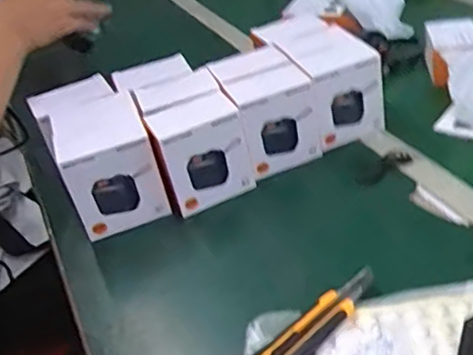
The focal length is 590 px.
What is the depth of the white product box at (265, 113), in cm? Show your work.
Endpoints: (249, 51), (300, 165)
Physical size ~ 16.4 cm
Size in the image = sqrt((300 - 249)**2 + (165 - 51)**2) = 125 px
Depth = focal length * physical size / size in the image = 590 * 16.4 / 125 = 77.4 cm
